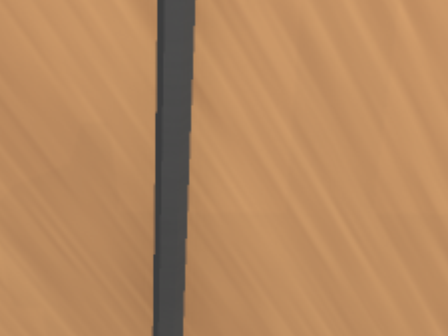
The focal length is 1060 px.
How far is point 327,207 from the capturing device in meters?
0.269

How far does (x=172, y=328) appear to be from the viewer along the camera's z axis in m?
0.288

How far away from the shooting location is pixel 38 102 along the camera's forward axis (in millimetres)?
259

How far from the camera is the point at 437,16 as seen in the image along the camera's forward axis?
0.235m

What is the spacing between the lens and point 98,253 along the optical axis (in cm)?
28.5

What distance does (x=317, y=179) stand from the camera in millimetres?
264

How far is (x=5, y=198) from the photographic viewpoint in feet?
0.908

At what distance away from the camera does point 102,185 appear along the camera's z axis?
0.272m
